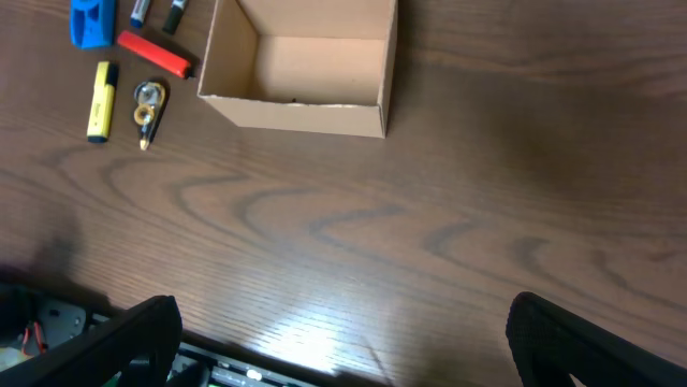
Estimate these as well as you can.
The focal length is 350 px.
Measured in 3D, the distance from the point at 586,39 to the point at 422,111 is 20.5 cm.
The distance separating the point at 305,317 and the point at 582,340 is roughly 36.4 cm.
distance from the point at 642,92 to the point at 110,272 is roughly 67.3 cm
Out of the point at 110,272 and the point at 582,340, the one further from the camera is the point at 110,272.
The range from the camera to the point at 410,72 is 42.8 cm.
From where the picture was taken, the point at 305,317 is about 40.2 cm away.
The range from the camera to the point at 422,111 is 41.8 cm.
